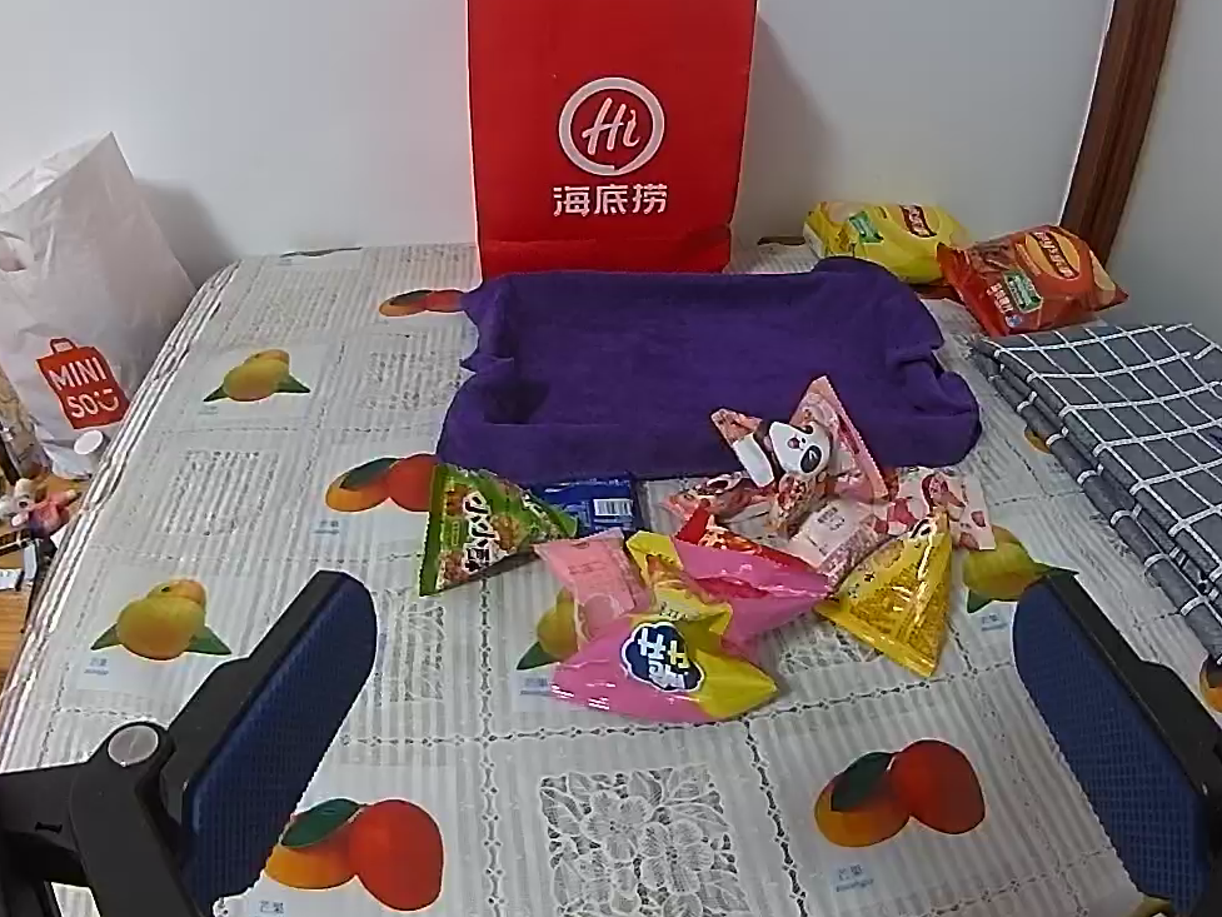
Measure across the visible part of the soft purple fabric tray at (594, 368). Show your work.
True size ≈ 32.9 cm
Opposite edges: (468, 380), (936, 359)
Apparent size = sqrt((936 - 468)^2 + (380 - 359)^2) = 468 px
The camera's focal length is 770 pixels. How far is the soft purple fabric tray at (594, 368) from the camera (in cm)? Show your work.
Depth = focal length * true size / apparent size = 770 * 32.9 / 468 = 54.1 cm
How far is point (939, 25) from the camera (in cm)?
70.7
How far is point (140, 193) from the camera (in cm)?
62.1
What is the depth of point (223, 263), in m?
0.69
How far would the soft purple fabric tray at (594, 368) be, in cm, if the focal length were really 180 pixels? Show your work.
Depth = focal length * true size / apparent size = 180 * 32.9 / 468 = 12.7 cm
